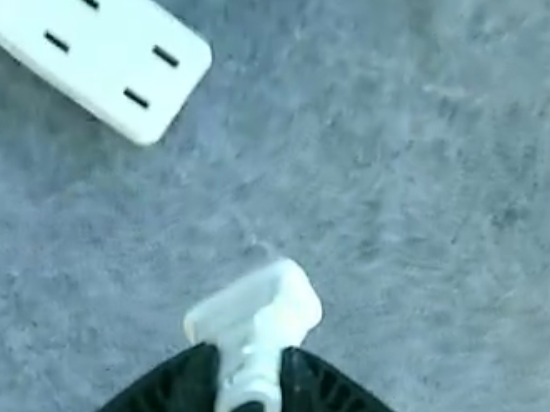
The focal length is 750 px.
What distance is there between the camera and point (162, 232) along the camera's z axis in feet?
0.664

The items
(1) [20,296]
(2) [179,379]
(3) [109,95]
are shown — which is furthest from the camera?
(1) [20,296]

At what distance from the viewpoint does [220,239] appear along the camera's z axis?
205 mm

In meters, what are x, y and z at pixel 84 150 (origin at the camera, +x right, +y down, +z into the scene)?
(-0.049, -0.014, 0.198)

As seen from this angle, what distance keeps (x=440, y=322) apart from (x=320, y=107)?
0.234ft

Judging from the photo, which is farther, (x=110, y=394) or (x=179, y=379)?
(x=110, y=394)

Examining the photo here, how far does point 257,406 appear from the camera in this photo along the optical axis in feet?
0.384

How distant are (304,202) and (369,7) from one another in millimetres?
55

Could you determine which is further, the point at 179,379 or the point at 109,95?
the point at 109,95

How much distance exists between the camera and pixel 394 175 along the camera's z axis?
0.208 meters

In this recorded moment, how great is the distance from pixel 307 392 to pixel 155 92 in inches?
3.58

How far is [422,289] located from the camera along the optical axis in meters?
0.214

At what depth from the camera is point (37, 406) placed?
0.664 ft

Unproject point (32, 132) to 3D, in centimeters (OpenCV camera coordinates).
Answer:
(-6.2, -1.9, 19.6)

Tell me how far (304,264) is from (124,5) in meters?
0.082

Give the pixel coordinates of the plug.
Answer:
(259, 304)

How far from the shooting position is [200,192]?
203 millimetres

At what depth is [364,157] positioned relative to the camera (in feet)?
0.678
